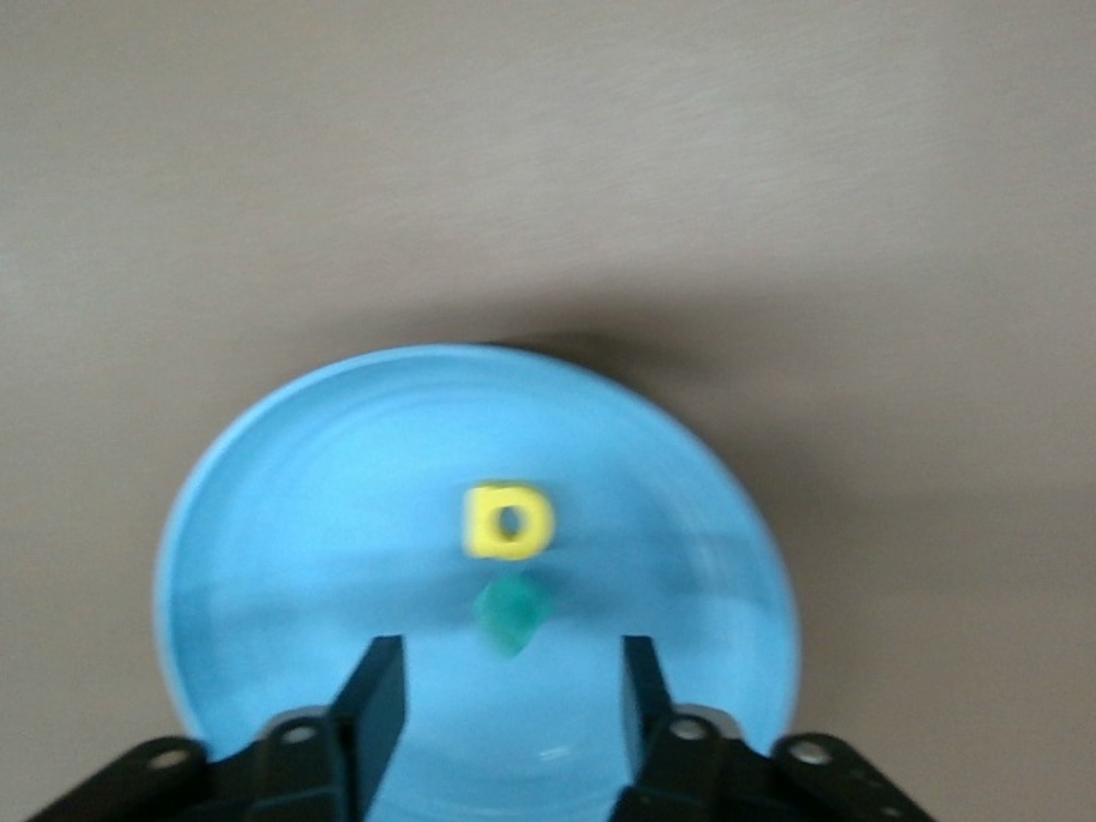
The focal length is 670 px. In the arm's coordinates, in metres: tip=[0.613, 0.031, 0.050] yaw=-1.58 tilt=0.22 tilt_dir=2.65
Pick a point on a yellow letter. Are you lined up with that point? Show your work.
Yellow letter: pixel (488, 500)
Where the gripper would land: (537, 565)
Offset right in the image ≈ -0.014 m
Offset up in the image ≈ 0.025 m
Image right, in the arm's axes = (cos(yaw), sin(yaw)) = (cos(-1.58), sin(-1.58)) = (-0.009, -1.000)
Image up, in the arm's axes = (-sin(yaw), cos(yaw)) = (1.000, -0.009)
Move = offset right × image right + offset up × image up = -0.014 × (-0.009, -1.000) + 0.025 × (1.000, -0.009) = (0.025, 0.014) m
Target = tip + move = (0.613, 0.031) + (0.025, 0.014) = (0.638, 0.045) m
Distance to move = √(0.025² + 0.014²) = 0.029 m
Lined up (within 0.02 m)? 0.029 ≥ 0.02, so no
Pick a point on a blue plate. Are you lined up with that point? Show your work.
Blue plate: pixel (317, 521)
Where the gripper would land: (537, 565)
Offset right in the image ≈ -0.072 m
Offset up in the image ≈ 0.014 m
Image right, in the arm's axes = (cos(yaw), sin(yaw)) = (cos(-1.58), sin(-1.58)) = (-0.009, -1.000)
Image up, in the arm's axes = (-sin(yaw), cos(yaw)) = (1.000, -0.009)
Move = offset right × image right + offset up × image up = -0.072 × (-0.009, -1.000) + 0.014 × (1.000, -0.009) = (0.015, 0.072) m
Target = tip + move = (0.613, 0.031) + (0.015, 0.072) = (0.628, 0.103) m
Distance to move = √(0.015² + 0.072²) = 0.074 m
Lined up (within 0.02 m)? 0.074 ≥ 0.02, so no
